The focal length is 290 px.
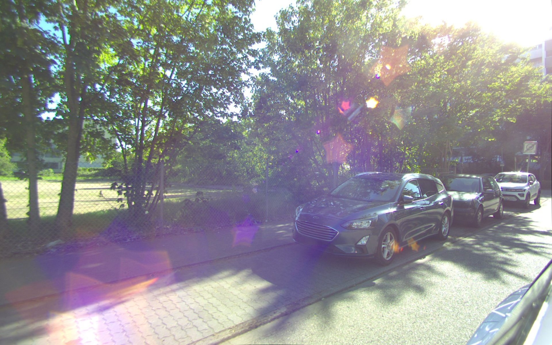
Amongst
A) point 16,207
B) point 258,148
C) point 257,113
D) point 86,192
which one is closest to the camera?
point 257,113

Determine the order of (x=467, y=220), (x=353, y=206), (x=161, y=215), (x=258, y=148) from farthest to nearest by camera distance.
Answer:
(x=258, y=148) > (x=467, y=220) > (x=161, y=215) > (x=353, y=206)

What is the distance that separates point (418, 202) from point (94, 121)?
7349 millimetres

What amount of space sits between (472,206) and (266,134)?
22.1 feet

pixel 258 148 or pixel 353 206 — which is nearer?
pixel 353 206

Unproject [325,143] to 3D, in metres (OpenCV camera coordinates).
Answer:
(1.98, -0.93, 10.54)

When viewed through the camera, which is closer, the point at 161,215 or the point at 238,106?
the point at 161,215

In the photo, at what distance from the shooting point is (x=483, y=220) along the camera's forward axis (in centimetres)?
797

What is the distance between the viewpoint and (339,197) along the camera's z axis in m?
5.51

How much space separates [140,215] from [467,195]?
28.3ft

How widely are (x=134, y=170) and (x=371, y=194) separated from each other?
5.16 metres

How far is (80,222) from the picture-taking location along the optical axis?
6.32 metres

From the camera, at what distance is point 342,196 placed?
5778 mm

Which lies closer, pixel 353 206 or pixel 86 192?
pixel 353 206

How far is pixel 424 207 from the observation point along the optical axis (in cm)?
553

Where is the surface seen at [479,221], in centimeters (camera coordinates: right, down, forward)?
(572, 140, 789)

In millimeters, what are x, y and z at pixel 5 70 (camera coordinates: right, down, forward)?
(-3863, -1378, 4139)

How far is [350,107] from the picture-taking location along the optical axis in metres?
9.78

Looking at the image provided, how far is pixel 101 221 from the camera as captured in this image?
20.0 feet

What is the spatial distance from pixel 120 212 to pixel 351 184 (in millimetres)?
5017

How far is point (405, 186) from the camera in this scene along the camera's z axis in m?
5.43

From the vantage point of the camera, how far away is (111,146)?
7817 mm

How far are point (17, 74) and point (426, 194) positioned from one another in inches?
287
